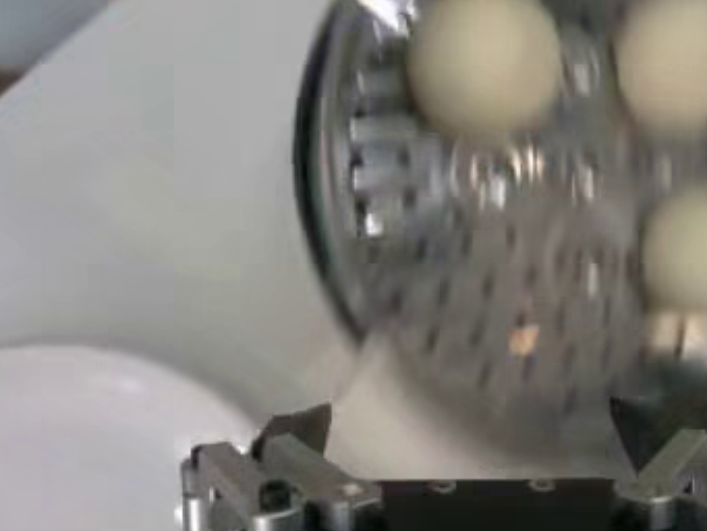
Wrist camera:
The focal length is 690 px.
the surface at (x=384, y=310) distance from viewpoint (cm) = 34.0
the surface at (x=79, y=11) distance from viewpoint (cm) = 92.6
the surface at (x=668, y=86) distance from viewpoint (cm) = 33.6
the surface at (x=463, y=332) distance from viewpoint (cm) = 34.9
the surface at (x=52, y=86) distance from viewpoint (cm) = 44.7
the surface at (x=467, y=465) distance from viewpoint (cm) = 29.0
